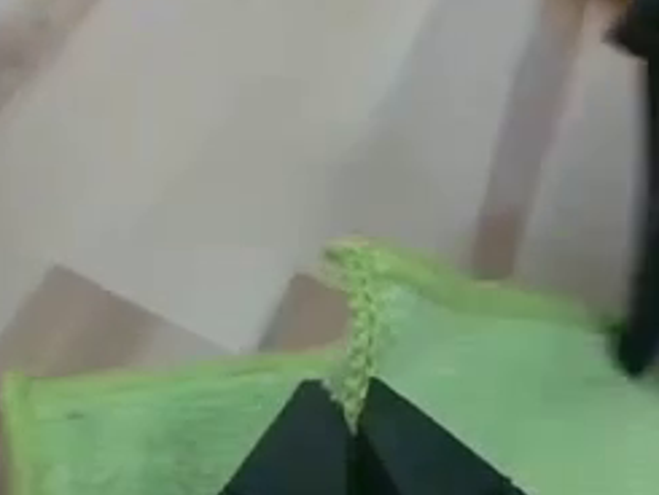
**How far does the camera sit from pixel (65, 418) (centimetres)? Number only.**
14.9

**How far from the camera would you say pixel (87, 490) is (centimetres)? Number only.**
14.1

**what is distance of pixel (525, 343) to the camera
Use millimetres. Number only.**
193

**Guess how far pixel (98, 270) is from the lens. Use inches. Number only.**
6.8

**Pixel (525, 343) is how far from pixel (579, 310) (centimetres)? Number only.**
1.8

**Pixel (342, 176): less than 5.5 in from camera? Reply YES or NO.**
NO.

